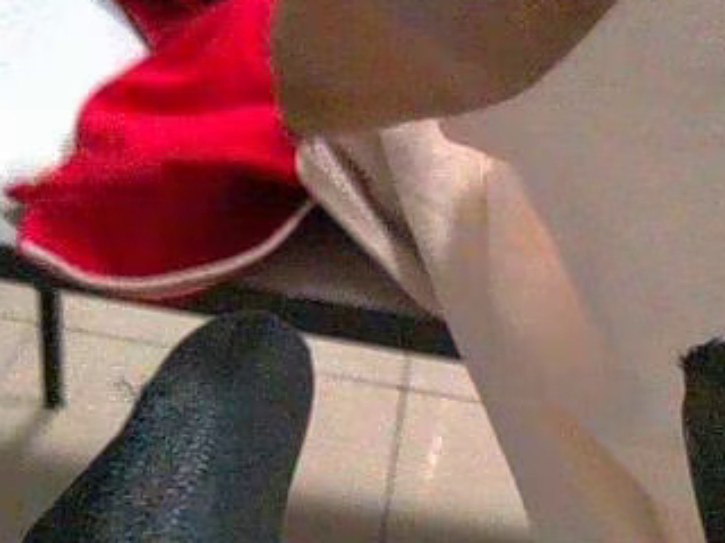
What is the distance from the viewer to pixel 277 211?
0.29 meters

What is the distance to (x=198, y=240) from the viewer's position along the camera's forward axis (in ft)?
0.92

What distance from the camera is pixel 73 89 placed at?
0.40 meters

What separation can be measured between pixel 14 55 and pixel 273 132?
177 millimetres

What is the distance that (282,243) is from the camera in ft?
0.95

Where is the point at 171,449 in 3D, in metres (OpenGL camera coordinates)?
(-0.014, -0.014, -0.071)

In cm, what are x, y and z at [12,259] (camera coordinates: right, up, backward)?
(-10.9, 0.3, -29.4)

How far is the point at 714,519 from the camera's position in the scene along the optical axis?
90 mm

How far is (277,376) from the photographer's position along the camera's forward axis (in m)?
0.09

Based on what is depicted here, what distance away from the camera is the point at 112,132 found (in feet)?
1.01

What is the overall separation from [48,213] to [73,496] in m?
0.23

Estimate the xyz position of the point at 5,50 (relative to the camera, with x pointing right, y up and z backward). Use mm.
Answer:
(-157, 98, -420)

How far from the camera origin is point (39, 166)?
34.2 cm

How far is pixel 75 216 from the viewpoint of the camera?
0.28m

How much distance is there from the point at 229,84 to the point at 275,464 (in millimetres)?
263
